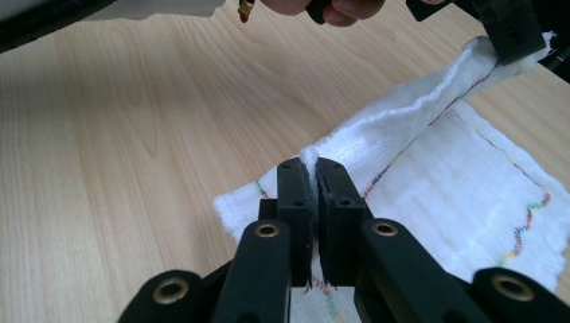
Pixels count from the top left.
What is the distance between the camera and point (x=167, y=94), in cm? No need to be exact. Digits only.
23
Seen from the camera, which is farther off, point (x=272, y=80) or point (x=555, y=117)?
point (x=555, y=117)
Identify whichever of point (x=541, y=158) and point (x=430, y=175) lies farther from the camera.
point (x=541, y=158)
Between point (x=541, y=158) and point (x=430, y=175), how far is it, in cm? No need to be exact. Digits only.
13
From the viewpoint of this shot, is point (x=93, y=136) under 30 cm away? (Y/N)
Y
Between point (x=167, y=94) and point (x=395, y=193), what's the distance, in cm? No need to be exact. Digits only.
19
